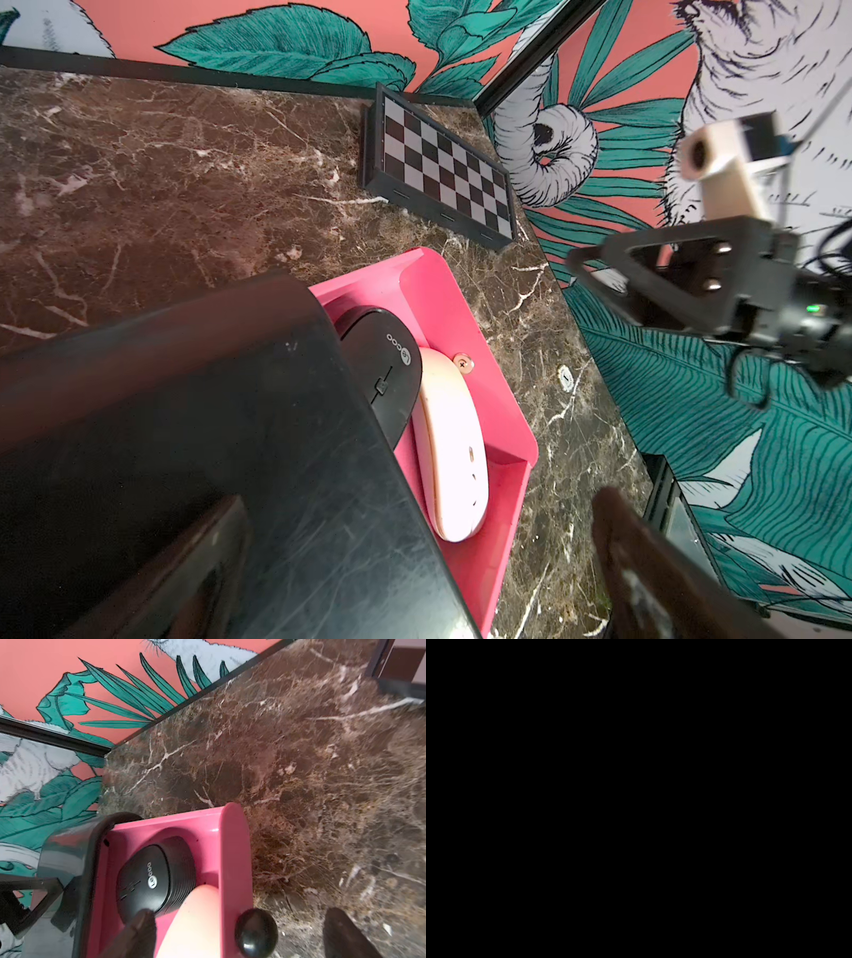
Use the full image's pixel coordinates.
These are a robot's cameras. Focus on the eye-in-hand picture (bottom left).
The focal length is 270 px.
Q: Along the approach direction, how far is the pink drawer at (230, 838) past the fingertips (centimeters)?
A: 9.7 cm or so.
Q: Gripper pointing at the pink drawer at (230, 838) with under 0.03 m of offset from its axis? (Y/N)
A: N
